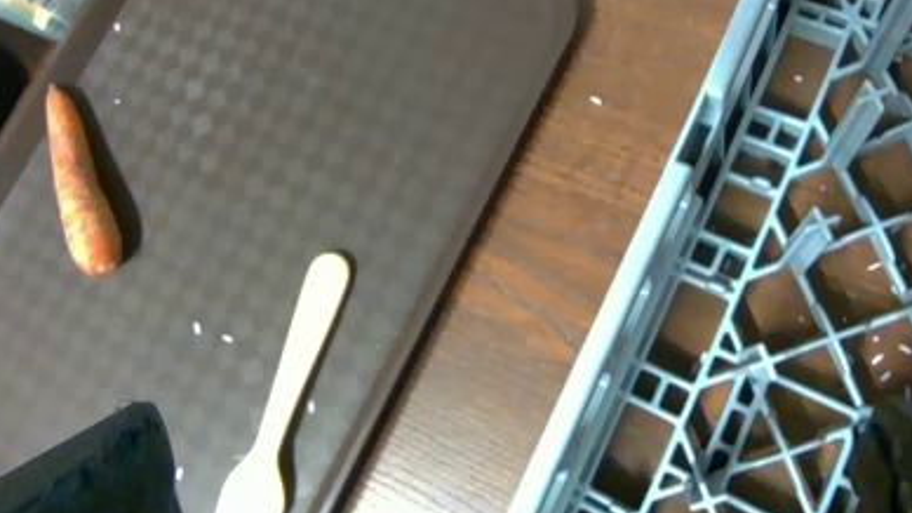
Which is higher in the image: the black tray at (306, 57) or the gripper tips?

the black tray at (306, 57)

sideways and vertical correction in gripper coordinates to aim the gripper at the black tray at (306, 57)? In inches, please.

left 4.6, down 1.8

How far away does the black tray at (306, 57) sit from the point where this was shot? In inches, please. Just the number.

17.6

